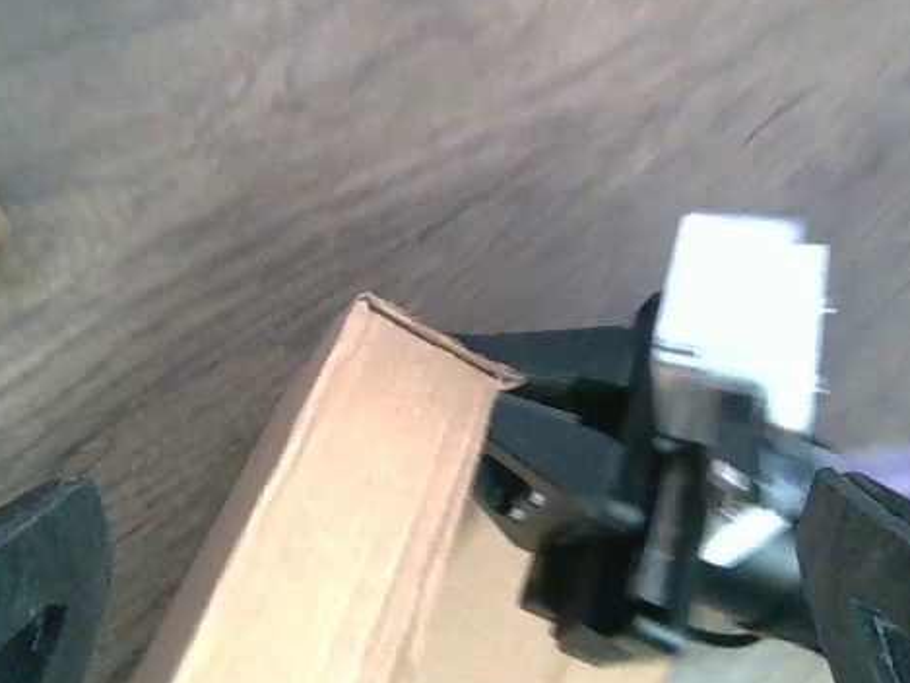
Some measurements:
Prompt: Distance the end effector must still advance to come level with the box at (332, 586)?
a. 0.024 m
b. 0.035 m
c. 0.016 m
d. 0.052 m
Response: d. 0.052 m

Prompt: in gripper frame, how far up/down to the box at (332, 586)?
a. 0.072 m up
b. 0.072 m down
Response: b. 0.072 m down

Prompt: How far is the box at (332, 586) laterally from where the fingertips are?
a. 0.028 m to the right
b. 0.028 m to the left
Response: b. 0.028 m to the left

